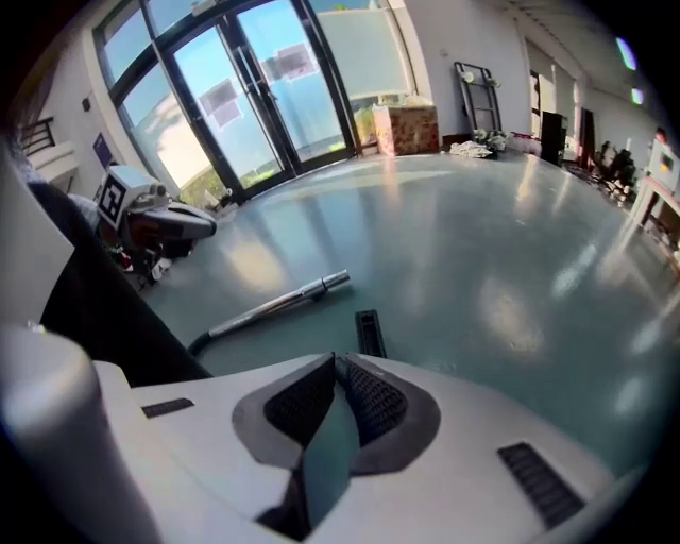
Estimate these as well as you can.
So how far away from us is the wand at <276, 304> in this picture? 0.43m
Which has the larger distance to the camera, pixel <284, 165> or pixel <222, 356>? pixel <284, 165>
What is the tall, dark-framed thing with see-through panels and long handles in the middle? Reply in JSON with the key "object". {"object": "glass double doors"}
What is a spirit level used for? It is used to check whether a surface is perfectly horizontal or vertical.
Judging from the image, how far is pixel <319, 191> from the wand at <276, 304>? 1.01m
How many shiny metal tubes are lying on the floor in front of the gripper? Just one
From where the camera sits, does pixel <460, 265> lie nearer than pixel <319, 191>? Write 1 for yes and 0 for no. 1
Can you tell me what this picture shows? A wide-angle view past a gripper's jaws shows a shiny grey-green floor with a metal tube and a small black piece on it, and glass doors and assorted items in the background.
